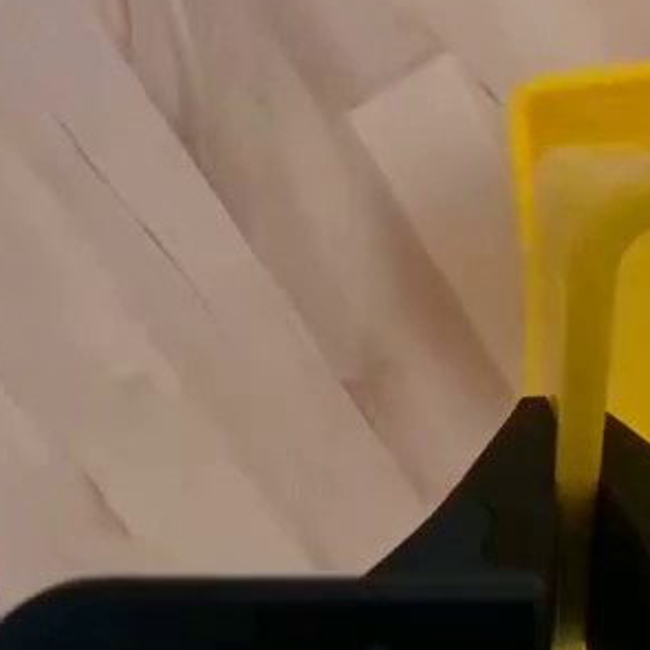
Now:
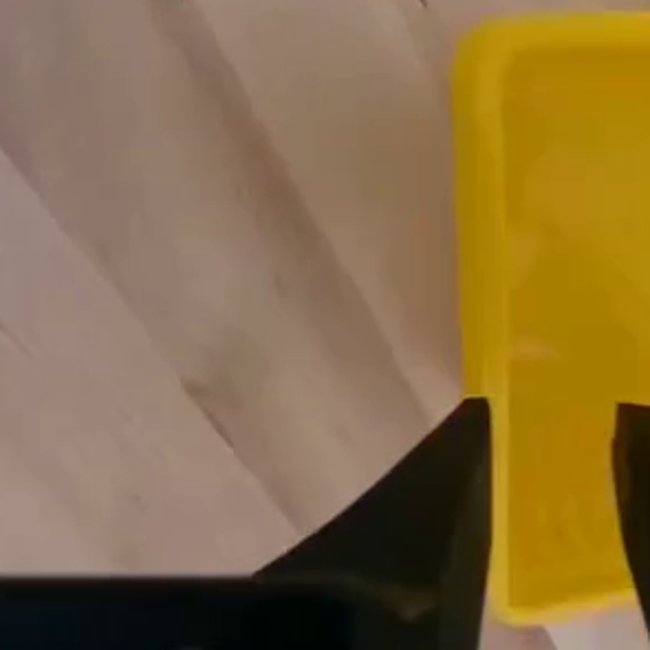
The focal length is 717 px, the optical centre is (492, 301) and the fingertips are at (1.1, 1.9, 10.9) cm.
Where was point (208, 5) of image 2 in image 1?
[355, 118]
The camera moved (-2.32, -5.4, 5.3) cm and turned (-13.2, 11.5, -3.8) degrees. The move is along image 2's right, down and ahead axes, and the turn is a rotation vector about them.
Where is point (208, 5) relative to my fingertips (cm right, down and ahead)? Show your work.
Match in image 1: (355, 118)
Lens distortion: small
Corrected for the turn = (355, 118) rotated by (13.2, -11.5, 3.8) degrees = (196, -108)
Shift in y = -108 - 5 = -113 px
Pixels from centre = -108 - 301 = -409 px
Depth = (focal length · move down - pixels from centre · move ahead) / shift = (717 · (-5.4) - (-409) · 5.3) / (-113) = (-3871.8 - (-2167.7)) / (-113) = -1704.1 / (-113) = 15.1 cm
Right of the camera = (x - centre x) · depth / focal length = (208 - 492) · 15.1 / 717 = -6.0 cm
Down from the camera = (y - centre y) · depth / focal length = (5 - 301) · 15.1 / 717 = -6.2 cm
Offset = (right, down, depth) - fingertips = (-6.0, -6.2, 15.1) - (1.1, 1.9, 10.9) = (-7.1, -8.1, 4.2) cm
Between the fingers? no
